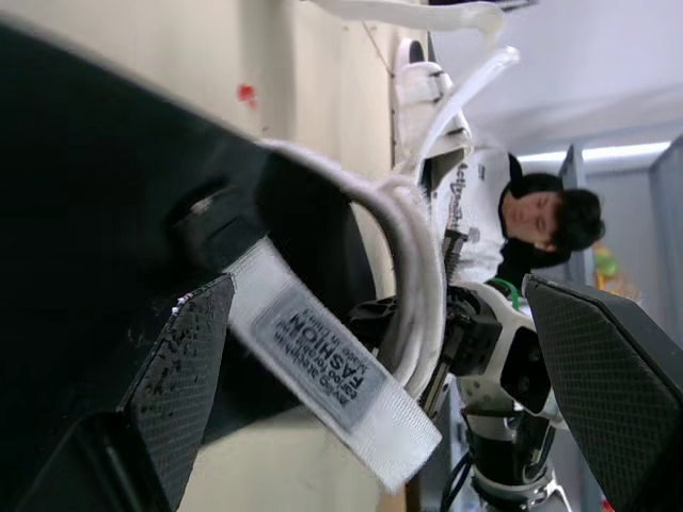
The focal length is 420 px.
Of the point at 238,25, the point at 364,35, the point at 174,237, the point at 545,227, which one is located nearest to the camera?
the point at 174,237

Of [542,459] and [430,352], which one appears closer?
[430,352]

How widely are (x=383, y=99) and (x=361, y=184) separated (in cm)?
30.5

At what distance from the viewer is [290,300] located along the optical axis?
10.8 centimetres

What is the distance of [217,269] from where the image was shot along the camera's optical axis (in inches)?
4.16

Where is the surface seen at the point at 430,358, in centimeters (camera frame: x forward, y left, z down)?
(12.8, -2.6, 3.1)

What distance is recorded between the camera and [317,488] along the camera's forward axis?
0.839 ft

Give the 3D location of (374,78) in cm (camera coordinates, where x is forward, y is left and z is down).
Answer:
(38.2, -2.5, -16.2)

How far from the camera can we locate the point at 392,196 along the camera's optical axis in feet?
0.433

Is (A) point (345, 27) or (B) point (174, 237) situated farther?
(A) point (345, 27)

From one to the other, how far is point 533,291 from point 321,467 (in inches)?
8.34

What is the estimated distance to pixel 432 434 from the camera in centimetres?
11.5

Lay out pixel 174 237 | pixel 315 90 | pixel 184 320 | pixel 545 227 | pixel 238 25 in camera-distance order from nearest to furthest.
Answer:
pixel 184 320 → pixel 174 237 → pixel 238 25 → pixel 315 90 → pixel 545 227

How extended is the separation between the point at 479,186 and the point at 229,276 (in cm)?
115.2

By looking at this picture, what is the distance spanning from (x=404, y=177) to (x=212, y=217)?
0.210 ft

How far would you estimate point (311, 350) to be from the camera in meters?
0.107

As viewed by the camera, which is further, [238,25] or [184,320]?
[238,25]

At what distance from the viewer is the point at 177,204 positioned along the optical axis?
0.350ft

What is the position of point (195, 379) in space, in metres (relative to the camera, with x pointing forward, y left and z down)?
(0.078, 0.028, 0.023)

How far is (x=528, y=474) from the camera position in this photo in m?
0.314

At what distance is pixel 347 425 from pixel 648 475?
0.206 feet

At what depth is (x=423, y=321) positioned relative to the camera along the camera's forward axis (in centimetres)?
12.7
